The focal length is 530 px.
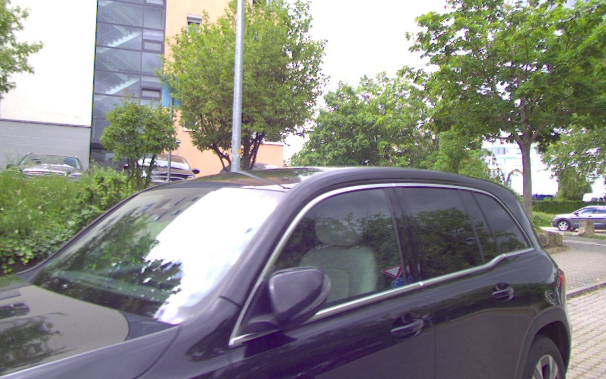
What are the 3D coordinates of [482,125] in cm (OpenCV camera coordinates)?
(613, -212, 1901)

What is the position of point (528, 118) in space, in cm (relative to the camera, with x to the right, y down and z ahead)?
(711, -219, 1774)

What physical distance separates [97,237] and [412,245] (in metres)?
1.96

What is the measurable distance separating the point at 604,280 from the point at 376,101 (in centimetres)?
5318

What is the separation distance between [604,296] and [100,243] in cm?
848

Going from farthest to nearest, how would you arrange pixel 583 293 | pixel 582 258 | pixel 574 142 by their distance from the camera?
pixel 574 142 > pixel 582 258 > pixel 583 293

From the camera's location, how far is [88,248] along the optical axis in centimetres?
265

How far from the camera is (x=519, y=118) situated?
59.2ft

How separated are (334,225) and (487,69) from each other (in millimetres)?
15511

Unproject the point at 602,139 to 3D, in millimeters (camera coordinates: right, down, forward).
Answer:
(23966, -3885, 45587)

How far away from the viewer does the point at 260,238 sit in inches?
123

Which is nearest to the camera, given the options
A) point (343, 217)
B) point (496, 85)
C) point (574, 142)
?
point (343, 217)

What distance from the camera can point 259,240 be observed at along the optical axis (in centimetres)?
312

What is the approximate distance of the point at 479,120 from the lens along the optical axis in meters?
18.8

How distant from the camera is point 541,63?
1862cm

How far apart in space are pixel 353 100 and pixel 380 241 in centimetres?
6137

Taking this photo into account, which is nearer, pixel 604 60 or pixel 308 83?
pixel 308 83

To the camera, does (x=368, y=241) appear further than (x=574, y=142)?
No

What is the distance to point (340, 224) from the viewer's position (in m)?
2.55

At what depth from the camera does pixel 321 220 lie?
265cm

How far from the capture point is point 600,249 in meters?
16.0

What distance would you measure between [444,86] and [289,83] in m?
8.07

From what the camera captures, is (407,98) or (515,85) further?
(407,98)
